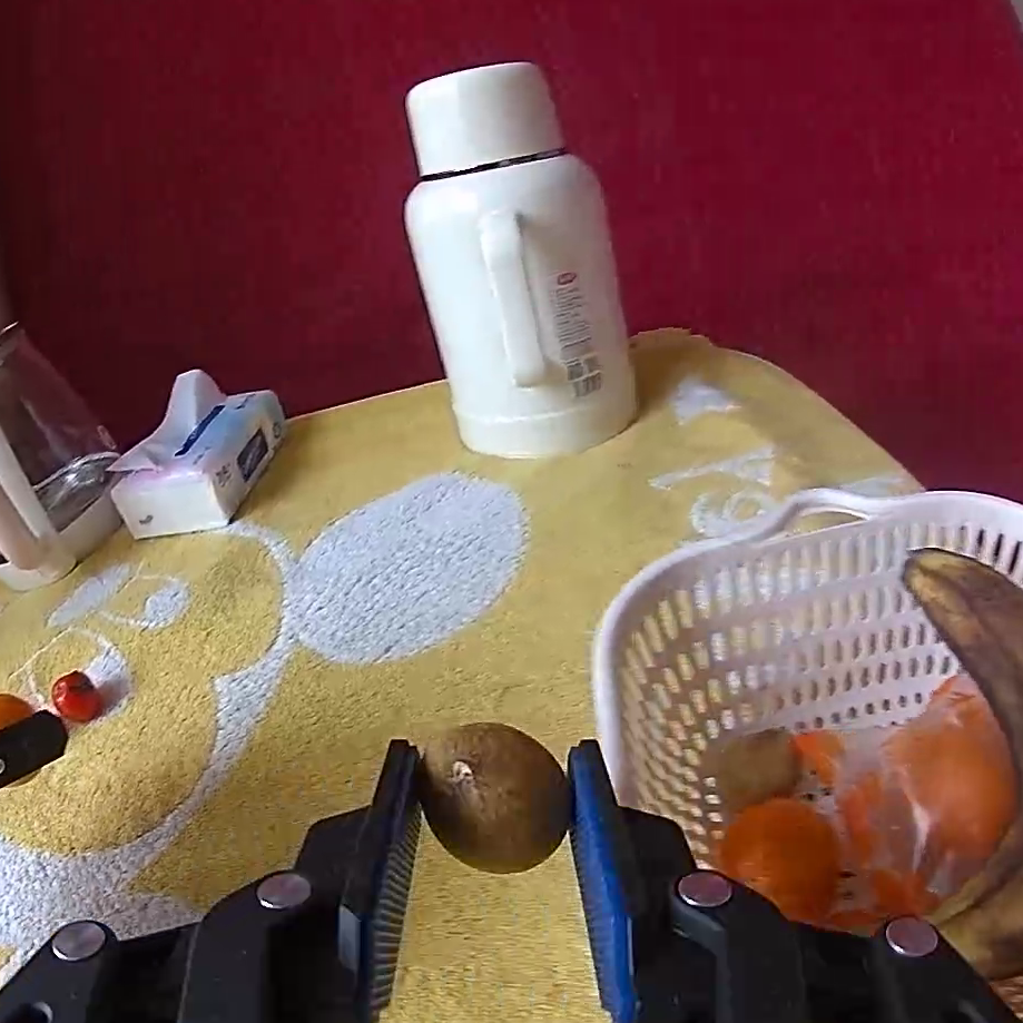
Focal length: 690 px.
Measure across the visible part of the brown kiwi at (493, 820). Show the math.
True size: about 2.7 cm
Opposite edges: (493, 723), (493, 874)
Apparent size = 874 - 723 = 151 px
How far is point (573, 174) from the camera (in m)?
0.340
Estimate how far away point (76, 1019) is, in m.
0.051
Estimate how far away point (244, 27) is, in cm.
69.7
